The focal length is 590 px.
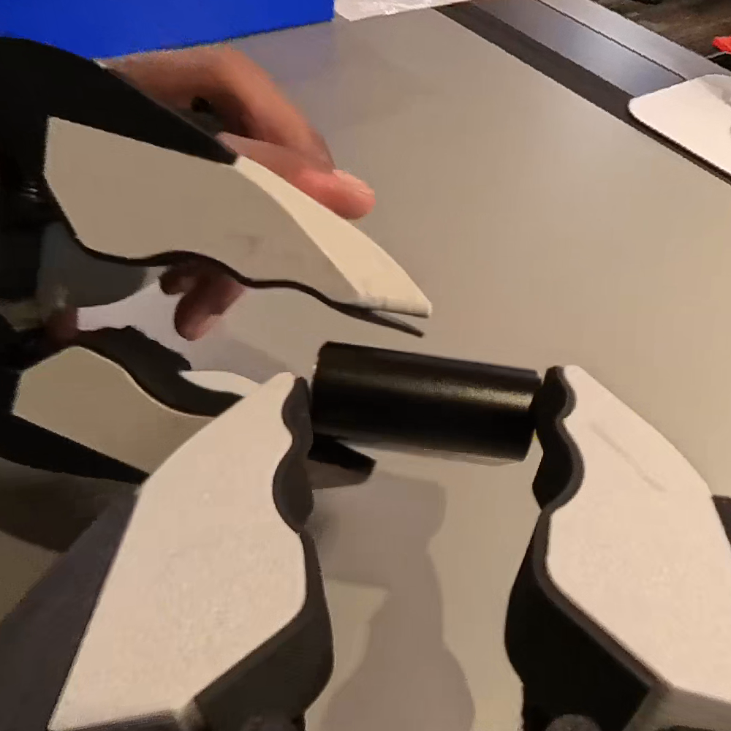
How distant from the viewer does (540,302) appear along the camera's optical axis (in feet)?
1.064

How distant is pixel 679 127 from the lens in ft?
1.534

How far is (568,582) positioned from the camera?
7.1cm

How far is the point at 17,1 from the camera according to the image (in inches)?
16.47

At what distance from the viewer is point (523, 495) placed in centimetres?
24.1

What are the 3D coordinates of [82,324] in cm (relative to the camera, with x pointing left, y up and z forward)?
(12.9, 1.6, 29.9)

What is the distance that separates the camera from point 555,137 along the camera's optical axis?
450 mm

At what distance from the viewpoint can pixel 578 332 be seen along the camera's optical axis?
12.23 inches

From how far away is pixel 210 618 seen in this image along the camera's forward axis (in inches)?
2.84

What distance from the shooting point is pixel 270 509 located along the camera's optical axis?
8.9cm
